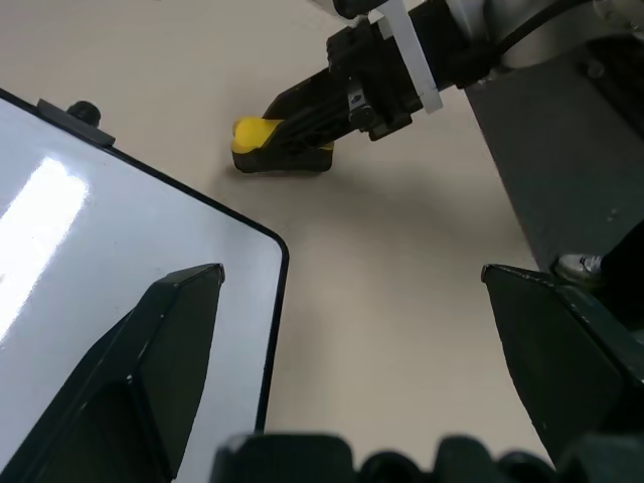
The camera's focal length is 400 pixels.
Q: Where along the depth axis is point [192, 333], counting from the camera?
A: about 8.1 centimeters
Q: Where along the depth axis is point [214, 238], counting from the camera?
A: about 21.3 centimeters
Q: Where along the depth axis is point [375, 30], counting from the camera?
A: about 21.3 centimeters
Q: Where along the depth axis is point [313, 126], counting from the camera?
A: about 23.2 centimeters
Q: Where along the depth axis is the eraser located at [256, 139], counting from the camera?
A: about 24.8 centimeters
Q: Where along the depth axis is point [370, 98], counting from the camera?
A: about 22.0 centimeters
